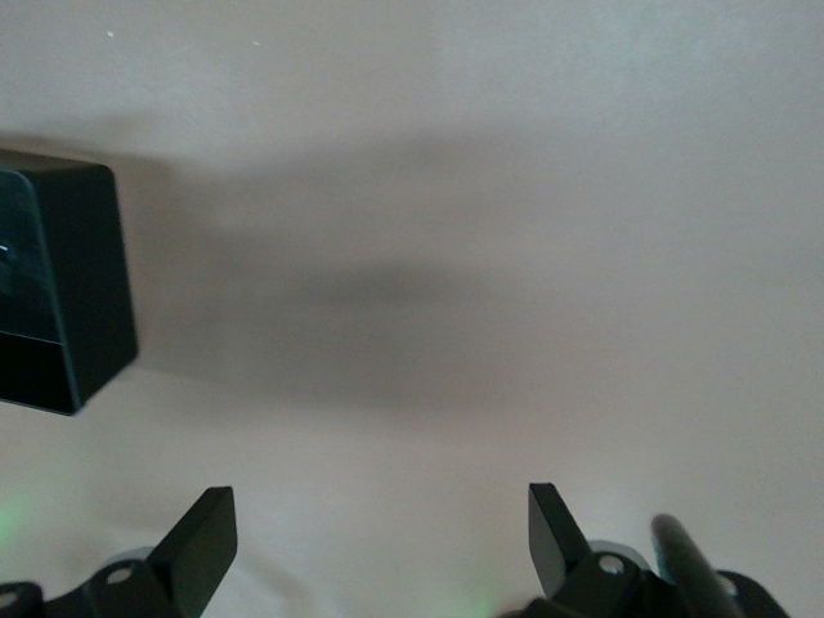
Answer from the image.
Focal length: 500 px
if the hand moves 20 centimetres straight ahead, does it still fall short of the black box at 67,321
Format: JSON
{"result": true}
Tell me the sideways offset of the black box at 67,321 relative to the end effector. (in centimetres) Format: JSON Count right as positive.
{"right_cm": -30.5}
